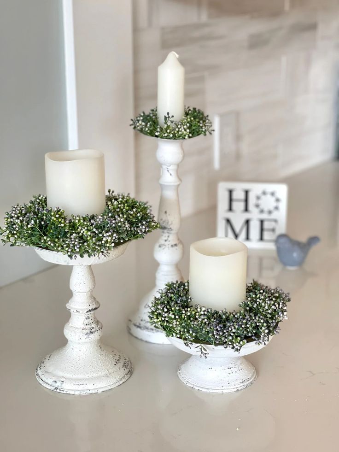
please estimate depth for the white wooden sign block seen at (252,212)
A rough figure will do.
Answer: about 1.8 meters
please estimate depth for the small greenery wreath seen at (219,322)
A rough figure will do.
Answer: about 1.3 meters
please estimate depth for the white pillar candle seen at (170,88)
A rough figure will do.
Answer: about 1.4 meters
Quick question, how long is the white pillar candle seen at (170,88)? A rough figure will do.
Answer: about 0.1 meters
Figure out the length of the small greenery wreath seen at (219,322). A rough figure will do.
Answer: about 0.2 meters
